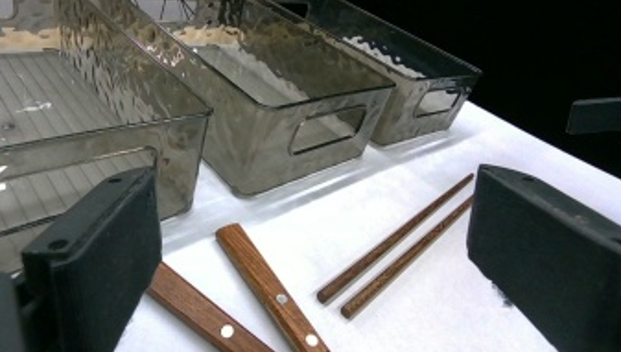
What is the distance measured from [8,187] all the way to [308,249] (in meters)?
0.19

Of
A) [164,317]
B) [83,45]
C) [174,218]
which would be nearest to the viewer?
[164,317]

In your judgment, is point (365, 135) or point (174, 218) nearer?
point (174, 218)

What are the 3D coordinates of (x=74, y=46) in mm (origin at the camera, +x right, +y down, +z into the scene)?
(-214, -117, 343)

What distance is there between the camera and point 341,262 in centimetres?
26.8

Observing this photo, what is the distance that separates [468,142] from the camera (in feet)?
1.60

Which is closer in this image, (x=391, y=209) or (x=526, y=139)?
(x=391, y=209)

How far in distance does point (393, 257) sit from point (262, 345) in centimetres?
12.7

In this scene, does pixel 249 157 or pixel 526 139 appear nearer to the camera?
pixel 249 157

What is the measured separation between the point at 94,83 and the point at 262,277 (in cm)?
23.4

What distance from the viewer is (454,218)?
34.2cm

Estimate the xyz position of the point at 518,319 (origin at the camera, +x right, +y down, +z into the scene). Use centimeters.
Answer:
(13.6, 9.4, 27.5)

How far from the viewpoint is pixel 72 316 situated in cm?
6.6

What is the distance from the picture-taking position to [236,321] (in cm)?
19.7

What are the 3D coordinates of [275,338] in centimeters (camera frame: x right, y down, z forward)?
(-1.9, 8.4, 20.9)

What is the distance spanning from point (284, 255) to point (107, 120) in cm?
18.1

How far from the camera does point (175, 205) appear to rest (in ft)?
0.81

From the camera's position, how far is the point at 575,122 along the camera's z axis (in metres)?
0.31

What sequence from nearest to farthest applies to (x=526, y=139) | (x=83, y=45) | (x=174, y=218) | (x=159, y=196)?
(x=159, y=196) → (x=174, y=218) → (x=83, y=45) → (x=526, y=139)

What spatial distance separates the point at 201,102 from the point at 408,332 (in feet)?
0.59

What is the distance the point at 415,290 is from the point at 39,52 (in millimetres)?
393

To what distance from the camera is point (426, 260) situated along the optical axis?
0.968 ft

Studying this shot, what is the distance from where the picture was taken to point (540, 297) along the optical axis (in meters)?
0.08
